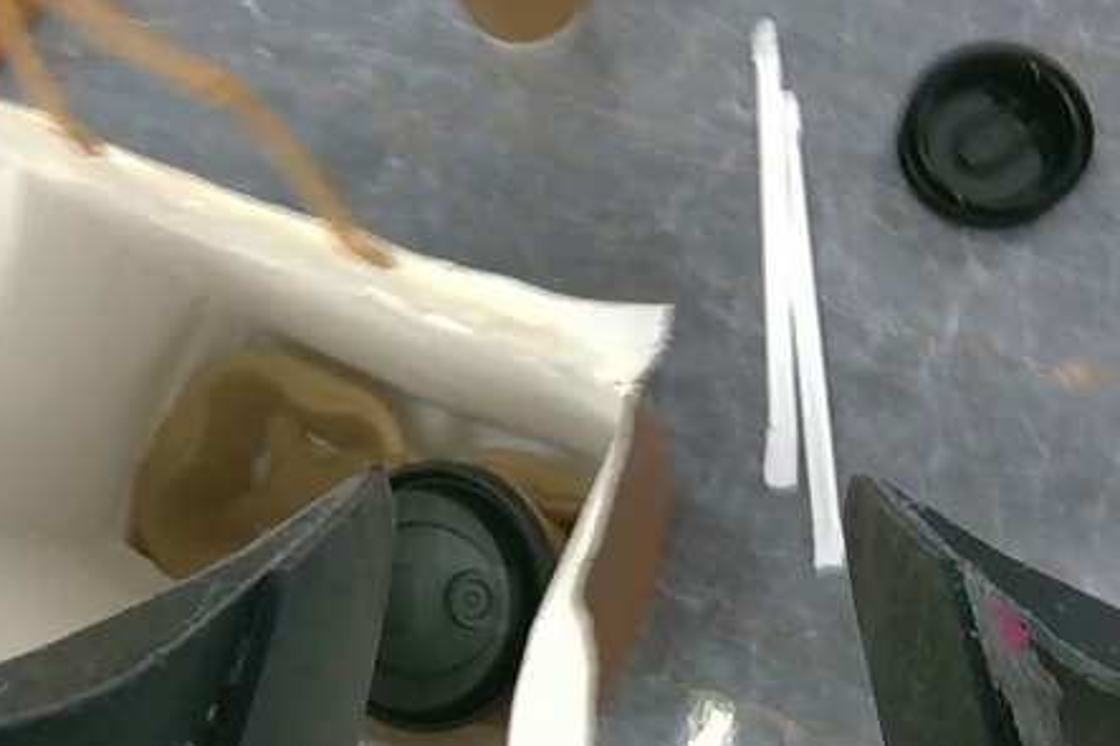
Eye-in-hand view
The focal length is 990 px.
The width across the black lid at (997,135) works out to 9 centimetres.
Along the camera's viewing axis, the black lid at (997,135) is 48 centimetres out.
